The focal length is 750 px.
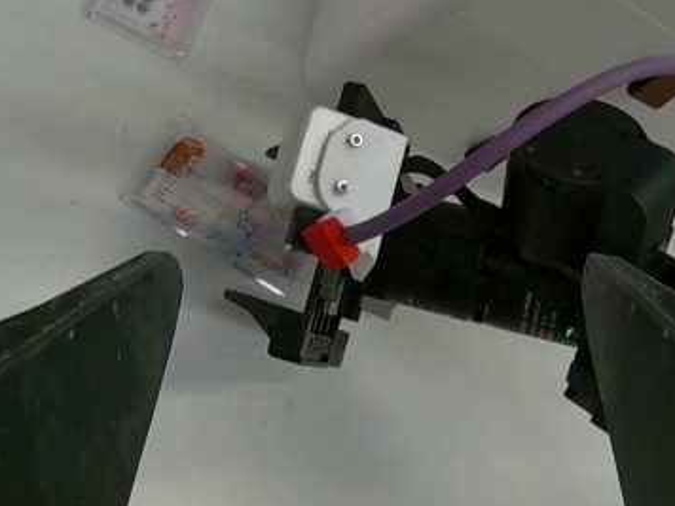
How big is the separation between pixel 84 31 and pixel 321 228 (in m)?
0.257

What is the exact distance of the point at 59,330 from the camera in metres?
0.106

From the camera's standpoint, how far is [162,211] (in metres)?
0.449

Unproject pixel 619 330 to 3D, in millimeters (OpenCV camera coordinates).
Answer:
(48, 13, 124)

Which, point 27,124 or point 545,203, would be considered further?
point 27,124

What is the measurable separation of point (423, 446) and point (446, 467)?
23 millimetres

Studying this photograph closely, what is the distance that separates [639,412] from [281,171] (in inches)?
7.98

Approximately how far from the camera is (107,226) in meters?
0.437

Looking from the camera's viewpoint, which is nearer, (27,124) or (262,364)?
(27,124)

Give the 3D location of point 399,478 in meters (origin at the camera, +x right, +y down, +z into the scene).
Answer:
(0.041, 0.146, 0.498)

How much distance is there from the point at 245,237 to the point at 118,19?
0.154 metres

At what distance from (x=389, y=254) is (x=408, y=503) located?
21.6 cm

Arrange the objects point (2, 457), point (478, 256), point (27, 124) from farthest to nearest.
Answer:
point (27, 124), point (478, 256), point (2, 457)

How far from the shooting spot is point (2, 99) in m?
0.421

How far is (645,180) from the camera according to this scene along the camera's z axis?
0.904 ft

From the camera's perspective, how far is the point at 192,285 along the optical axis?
0.455m

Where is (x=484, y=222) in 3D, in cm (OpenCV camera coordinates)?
(7.1, -1.5, 35.5)

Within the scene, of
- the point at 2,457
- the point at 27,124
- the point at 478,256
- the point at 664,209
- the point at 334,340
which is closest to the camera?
the point at 2,457

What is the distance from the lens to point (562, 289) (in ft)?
1.105

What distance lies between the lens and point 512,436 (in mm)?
546

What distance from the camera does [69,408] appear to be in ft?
0.361

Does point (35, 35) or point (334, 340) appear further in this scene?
point (35, 35)

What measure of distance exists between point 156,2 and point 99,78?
6.4cm
